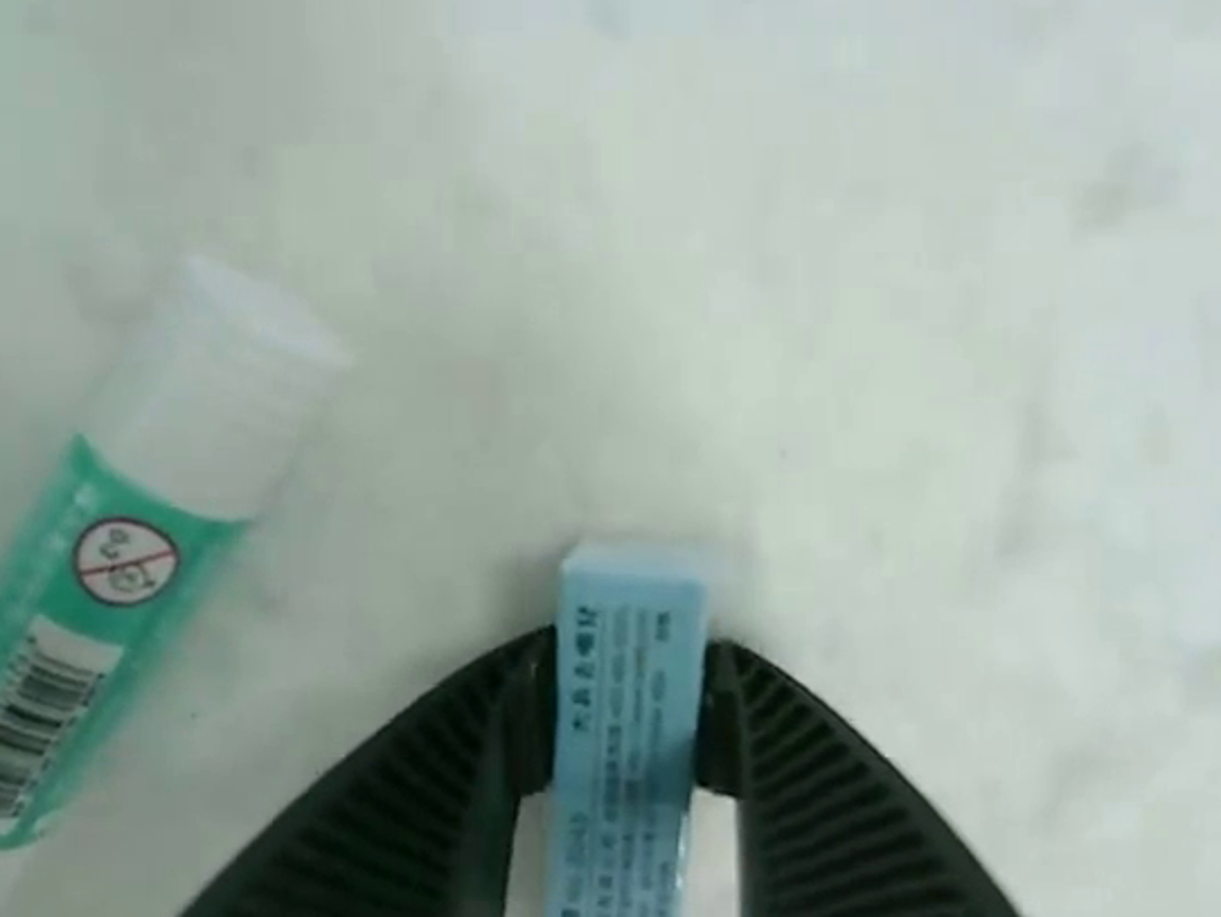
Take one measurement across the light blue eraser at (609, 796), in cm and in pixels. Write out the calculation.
True size: about 1.6 cm
Edges: (554, 794), (689, 801)
Size in pixels = sqrt((689 - 554)^2 + (801 - 794)^2) = 135 px
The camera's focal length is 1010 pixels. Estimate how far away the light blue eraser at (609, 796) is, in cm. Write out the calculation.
Depth = focal length * true size / size in pixels = 1010 * 1.6 / 135 = 12.0 cm
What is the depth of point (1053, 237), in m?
0.109
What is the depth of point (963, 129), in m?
0.107
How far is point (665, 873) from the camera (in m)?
0.121
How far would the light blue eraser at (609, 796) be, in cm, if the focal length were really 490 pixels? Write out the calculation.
Depth = focal length * true size / size in pixels = 490 * 1.6 / 135 = 5.8 cm
